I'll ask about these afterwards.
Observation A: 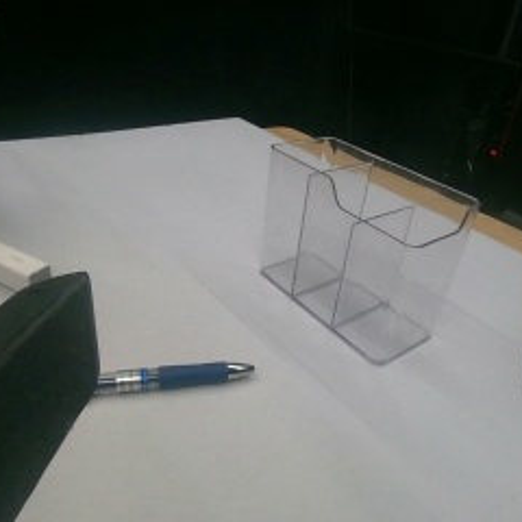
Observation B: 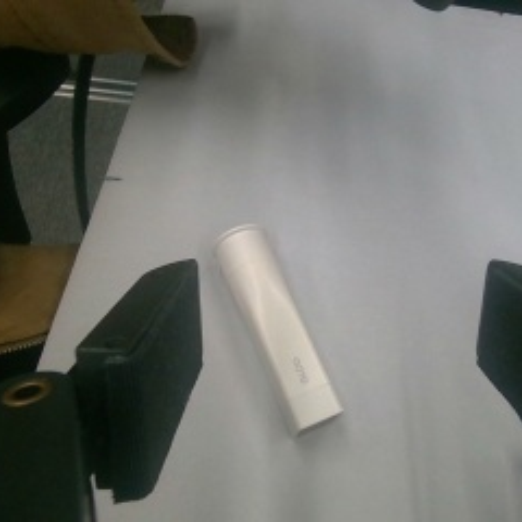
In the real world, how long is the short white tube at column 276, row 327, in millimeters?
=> Probably 88mm.
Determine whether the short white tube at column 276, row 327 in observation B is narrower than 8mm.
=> no
